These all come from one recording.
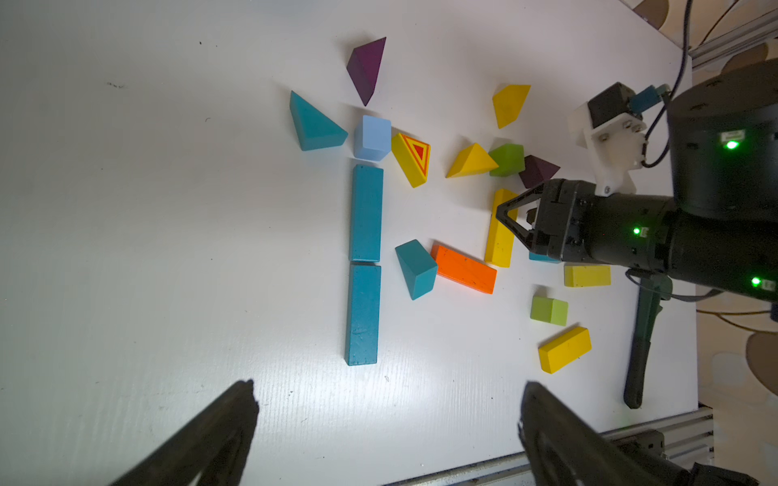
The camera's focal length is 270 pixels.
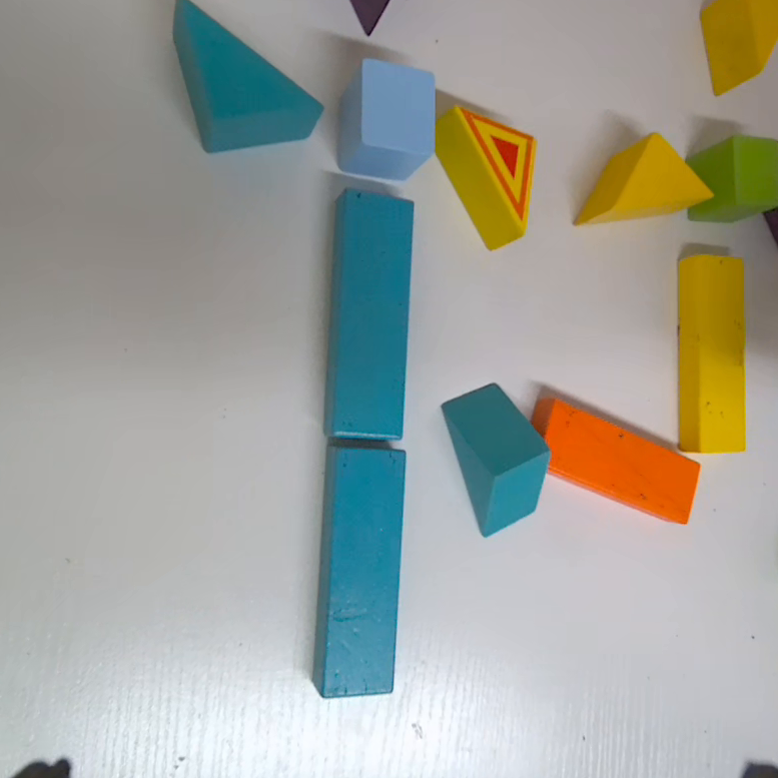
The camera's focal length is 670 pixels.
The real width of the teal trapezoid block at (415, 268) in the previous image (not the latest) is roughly 3.6 cm.
